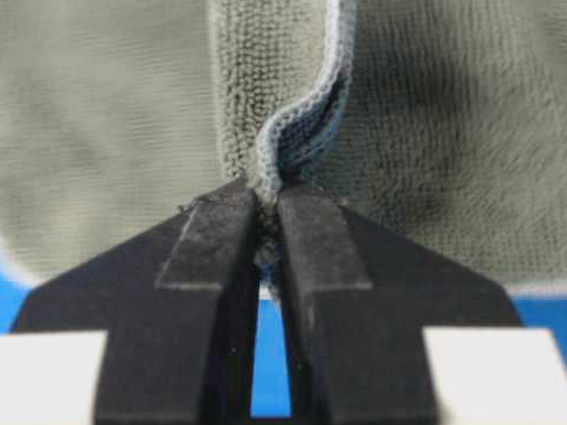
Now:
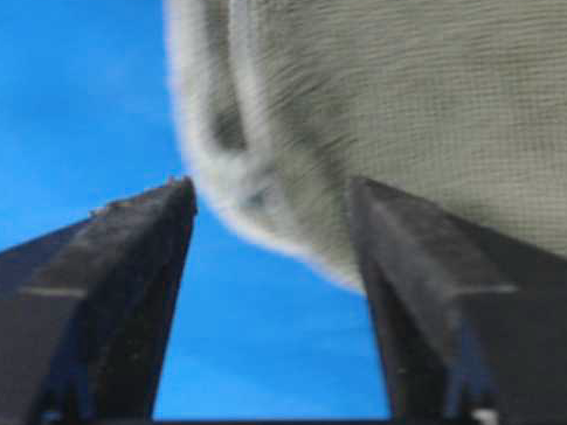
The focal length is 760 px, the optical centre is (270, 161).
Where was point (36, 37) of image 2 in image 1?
out of view
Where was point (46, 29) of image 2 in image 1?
out of view
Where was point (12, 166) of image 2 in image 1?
out of view
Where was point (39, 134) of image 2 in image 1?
out of view
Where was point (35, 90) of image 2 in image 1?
out of view
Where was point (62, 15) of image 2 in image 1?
out of view
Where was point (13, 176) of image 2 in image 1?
out of view
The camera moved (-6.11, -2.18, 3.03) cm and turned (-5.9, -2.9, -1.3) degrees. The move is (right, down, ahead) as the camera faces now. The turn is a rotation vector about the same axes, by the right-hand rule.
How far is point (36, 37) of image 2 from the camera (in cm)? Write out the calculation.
Match in image 1: out of view, so can't triangulate
Estimated depth ≈ 20.8 cm
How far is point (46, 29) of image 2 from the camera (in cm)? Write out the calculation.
Match in image 1: out of view, so can't triangulate
Estimated depth ≈ 20.7 cm
